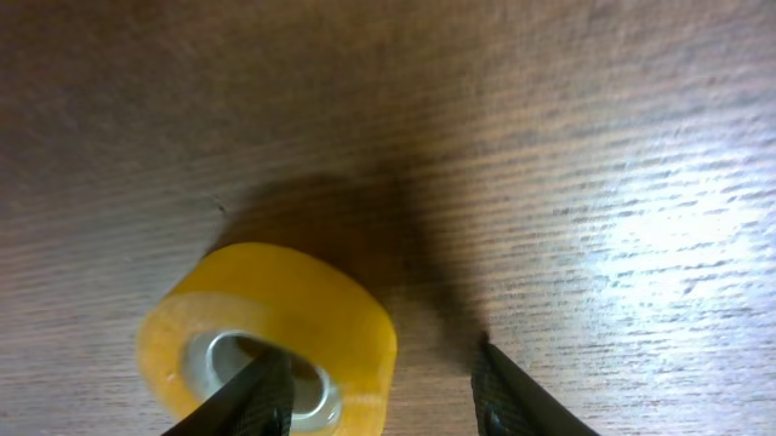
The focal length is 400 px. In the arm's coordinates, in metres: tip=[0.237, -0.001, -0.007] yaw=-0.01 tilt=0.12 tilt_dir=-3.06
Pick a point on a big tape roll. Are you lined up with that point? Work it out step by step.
Big tape roll: pixel (260, 296)
Where the gripper would land: (383, 360)
Error right in the picture: about -0.023 m
Error up in the picture: about 0.024 m
Picture right, in the arm's axes = (cos(yaw), sin(yaw)) = (cos(-0.01), sin(-0.01)) = (1.000, -0.010)
Picture up, in the arm's axes = (-sin(yaw), cos(yaw)) = (0.010, 1.000)
Move = error right * picture right + error up * picture up = -0.023 * (1.000, -0.010) + 0.024 * (0.010, 1.000) = (-0.023, 0.024) m
New position = tip + move = (0.237, -0.001) + (-0.023, 0.024) = (0.214, 0.023) m
Distance to move = sqrt((-0.023)^2 + 0.024^2) = 0.033 m
Lined up (within 0.02 m)? 0.033 >= 0.02, so no
